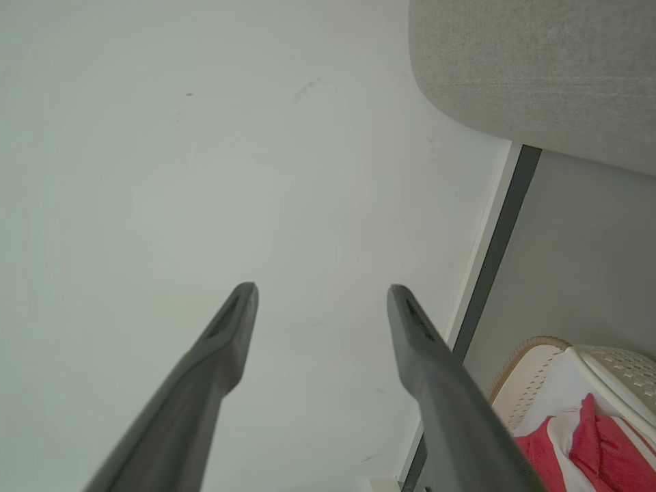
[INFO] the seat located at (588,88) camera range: 0.179 metres.
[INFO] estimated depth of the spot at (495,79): 0.249 metres.
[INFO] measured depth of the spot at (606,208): 0.483 metres.
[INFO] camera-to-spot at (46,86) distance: 0.460 metres.
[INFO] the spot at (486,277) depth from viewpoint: 0.702 metres.
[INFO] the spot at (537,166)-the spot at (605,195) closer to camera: The spot at (605,195).
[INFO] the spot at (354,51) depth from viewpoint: 0.505 metres.
